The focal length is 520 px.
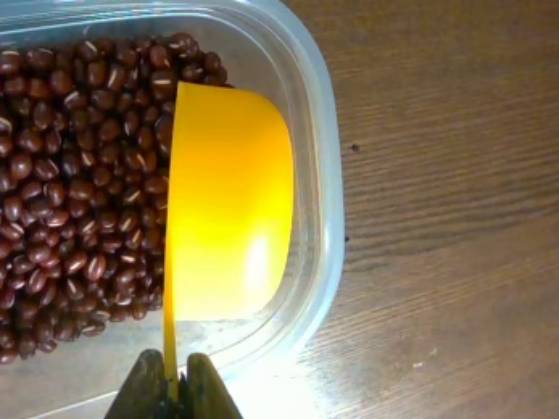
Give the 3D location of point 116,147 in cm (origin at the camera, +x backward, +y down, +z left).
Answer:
(-15.1, -1.9, 4.9)

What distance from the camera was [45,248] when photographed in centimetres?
14.5

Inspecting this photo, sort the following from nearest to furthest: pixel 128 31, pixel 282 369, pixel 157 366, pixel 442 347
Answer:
pixel 157 366 → pixel 128 31 → pixel 282 369 → pixel 442 347

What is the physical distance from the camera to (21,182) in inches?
5.45

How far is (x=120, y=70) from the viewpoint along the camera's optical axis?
0.148 meters

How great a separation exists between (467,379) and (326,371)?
101 mm

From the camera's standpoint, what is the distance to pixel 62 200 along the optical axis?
144mm

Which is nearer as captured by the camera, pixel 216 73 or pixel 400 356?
pixel 216 73

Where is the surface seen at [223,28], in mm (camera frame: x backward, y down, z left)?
(-158, -56, 17)

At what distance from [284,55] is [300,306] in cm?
7.3

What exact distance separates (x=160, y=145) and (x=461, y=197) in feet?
0.606

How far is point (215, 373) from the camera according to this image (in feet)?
0.272

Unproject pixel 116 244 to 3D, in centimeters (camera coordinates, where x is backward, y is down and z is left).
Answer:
(-15.7, 1.1, 5.0)

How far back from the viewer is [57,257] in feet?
0.493

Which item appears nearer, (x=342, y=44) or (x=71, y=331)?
(x=71, y=331)

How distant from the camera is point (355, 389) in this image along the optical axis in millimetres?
285

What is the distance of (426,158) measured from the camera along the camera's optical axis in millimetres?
272

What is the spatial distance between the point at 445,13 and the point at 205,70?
14.7cm

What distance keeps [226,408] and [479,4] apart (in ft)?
0.834

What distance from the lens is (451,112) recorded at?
274 millimetres

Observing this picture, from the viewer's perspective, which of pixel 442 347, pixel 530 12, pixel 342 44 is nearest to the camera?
pixel 342 44

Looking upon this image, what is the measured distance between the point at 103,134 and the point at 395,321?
194mm

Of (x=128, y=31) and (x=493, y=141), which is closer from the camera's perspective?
(x=128, y=31)
